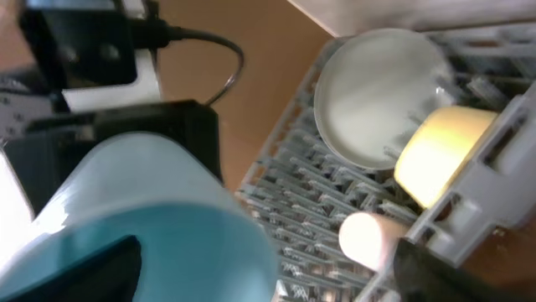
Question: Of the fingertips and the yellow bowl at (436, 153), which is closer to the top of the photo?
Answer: The yellow bowl at (436, 153)

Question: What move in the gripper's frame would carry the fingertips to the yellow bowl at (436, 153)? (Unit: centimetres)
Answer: Right: 15.9 centimeters / down: 3.7 centimeters / forward: 15.7 centimeters

